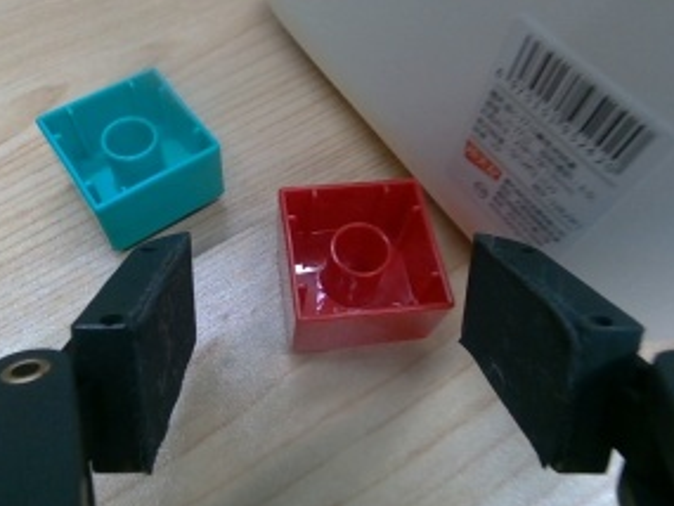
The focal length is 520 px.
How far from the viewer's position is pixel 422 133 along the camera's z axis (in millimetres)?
119

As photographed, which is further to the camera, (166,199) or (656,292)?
(166,199)

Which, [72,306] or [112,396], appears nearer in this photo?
[112,396]

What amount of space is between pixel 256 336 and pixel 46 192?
69 mm

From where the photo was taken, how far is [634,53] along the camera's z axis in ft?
0.23

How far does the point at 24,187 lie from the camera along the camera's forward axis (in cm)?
12.8

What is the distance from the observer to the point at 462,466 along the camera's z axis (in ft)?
0.37

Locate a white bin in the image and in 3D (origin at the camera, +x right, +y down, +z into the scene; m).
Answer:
[538, 67], at (0.031, -0.029, 0.083)

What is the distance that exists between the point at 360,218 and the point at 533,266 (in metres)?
0.04

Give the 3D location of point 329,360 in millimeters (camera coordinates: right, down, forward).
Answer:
(-2, 25, 119)

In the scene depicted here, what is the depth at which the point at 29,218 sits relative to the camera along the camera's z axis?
12.4 centimetres

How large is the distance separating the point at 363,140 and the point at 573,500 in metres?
0.10

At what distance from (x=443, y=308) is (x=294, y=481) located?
0.05 m

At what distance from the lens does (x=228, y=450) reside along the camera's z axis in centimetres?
10.6

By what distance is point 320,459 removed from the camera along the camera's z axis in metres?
0.11

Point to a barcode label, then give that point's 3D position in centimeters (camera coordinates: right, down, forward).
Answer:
[561, 126], at (3.5, -2.0, 8.5)

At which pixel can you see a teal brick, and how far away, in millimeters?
[133, 157], 112 millimeters

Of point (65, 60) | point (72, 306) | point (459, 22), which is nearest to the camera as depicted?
point (459, 22)

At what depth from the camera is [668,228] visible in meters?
0.08

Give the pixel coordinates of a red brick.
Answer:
(363, 266)

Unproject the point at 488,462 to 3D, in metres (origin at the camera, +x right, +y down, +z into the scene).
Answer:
(0.032, 0.044, 0.113)
